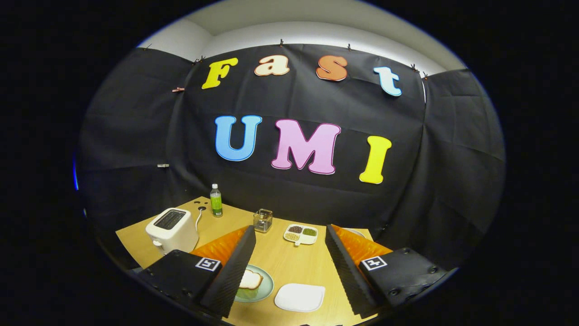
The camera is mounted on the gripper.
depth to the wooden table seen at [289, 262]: 454 millimeters
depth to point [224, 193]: 892 millimeters
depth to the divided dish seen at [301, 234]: 629 millimeters
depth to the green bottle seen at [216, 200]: 697 millimeters
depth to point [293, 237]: 605 millimeters
